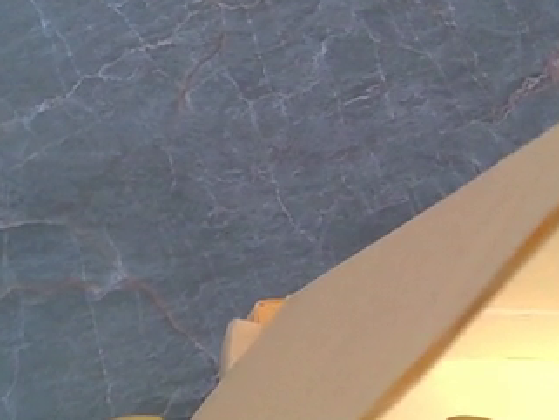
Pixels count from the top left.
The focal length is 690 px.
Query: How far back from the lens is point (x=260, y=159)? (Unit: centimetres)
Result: Looks like 19.4 centimetres.
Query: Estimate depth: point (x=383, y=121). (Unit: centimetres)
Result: That's 20.4 centimetres.
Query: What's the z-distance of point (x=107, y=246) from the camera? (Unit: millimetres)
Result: About 180 millimetres from the camera.
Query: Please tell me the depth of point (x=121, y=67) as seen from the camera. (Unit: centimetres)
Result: Point (x=121, y=67) sits about 19.8 centimetres away.
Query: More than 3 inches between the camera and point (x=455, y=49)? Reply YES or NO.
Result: YES
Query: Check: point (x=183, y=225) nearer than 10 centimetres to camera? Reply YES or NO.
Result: NO
